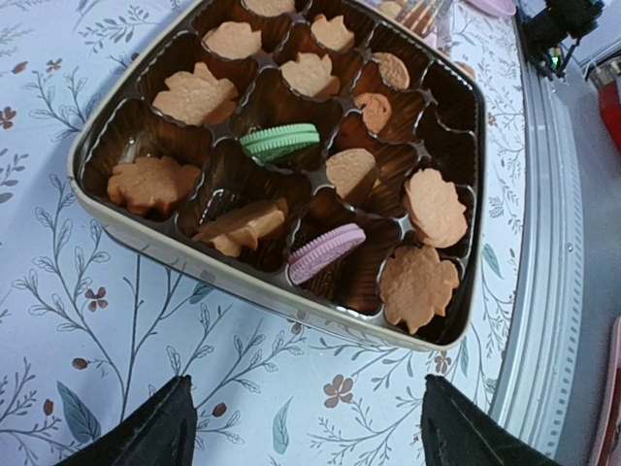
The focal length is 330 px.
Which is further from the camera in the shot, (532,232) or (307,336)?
(532,232)

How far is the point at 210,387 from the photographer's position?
5.61 inches

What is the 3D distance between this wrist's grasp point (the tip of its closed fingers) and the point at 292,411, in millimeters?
74

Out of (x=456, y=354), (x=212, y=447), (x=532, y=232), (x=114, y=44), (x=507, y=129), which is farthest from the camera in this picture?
(x=507, y=129)

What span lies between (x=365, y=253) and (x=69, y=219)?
0.148 meters

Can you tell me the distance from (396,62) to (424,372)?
0.197 metres

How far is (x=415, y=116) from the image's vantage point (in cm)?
17.2

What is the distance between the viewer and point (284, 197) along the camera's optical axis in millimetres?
137

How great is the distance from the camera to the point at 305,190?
13.1cm

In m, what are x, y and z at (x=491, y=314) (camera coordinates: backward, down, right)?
(-0.220, 0.065, 0.140)

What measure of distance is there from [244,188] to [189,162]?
0.027 metres

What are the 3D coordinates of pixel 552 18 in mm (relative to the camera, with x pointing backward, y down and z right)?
(-362, -342, 400)

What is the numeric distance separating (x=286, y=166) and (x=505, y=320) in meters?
0.210

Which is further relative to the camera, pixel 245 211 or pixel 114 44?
pixel 114 44

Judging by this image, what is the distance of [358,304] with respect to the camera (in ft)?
0.476

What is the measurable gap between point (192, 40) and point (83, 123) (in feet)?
0.261

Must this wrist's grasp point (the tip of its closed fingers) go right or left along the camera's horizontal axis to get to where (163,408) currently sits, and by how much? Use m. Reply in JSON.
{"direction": "left", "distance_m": 0.038}

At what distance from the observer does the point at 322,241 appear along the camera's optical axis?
0.426 ft

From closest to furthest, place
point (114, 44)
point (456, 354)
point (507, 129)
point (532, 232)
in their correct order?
point (114, 44) → point (456, 354) → point (532, 232) → point (507, 129)

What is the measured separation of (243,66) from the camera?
0.453 ft

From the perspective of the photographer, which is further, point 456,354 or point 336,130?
point 456,354

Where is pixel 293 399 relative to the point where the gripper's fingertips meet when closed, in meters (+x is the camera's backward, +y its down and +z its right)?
(-0.061, 0.036, -0.008)

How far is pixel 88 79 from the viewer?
0.154 meters

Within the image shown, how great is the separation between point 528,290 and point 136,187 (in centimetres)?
29.9

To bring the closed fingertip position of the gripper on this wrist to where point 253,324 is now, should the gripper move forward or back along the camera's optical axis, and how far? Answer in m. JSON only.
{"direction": "forward", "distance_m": 0.065}

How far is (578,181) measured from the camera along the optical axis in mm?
345

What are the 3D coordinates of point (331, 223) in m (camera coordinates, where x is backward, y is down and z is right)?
(-0.146, -0.002, 0.010)
